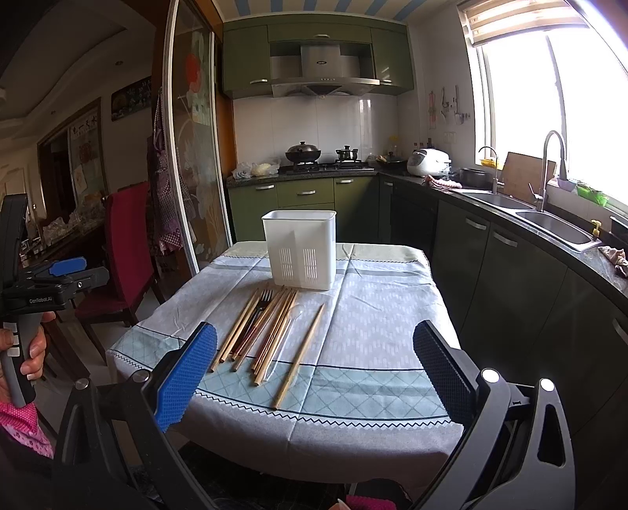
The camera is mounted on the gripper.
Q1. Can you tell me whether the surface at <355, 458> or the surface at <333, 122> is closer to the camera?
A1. surface at <355, 458>

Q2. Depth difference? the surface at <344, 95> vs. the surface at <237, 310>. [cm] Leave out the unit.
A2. 160.5

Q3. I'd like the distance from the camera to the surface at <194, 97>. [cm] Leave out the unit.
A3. 110.5

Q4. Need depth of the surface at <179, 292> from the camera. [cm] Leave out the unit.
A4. 53.6

